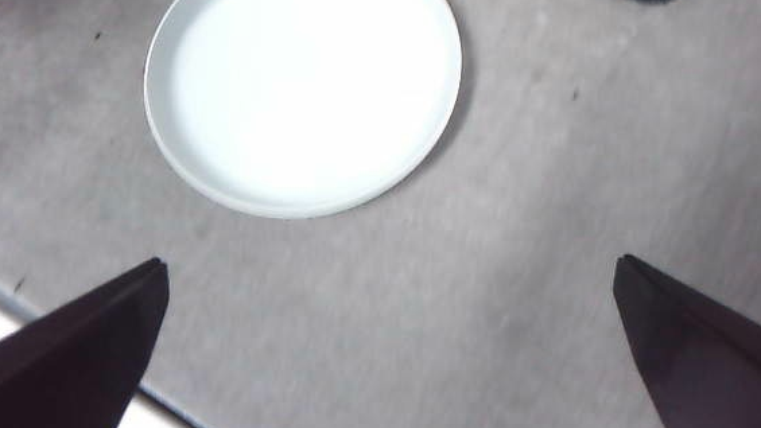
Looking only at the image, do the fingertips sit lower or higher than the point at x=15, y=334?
higher
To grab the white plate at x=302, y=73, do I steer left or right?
left
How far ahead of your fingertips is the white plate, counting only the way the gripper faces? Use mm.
approximately 251 mm
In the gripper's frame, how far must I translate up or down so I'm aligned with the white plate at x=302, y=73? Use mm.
down 28 mm
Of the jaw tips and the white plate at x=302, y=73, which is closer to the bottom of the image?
the jaw tips
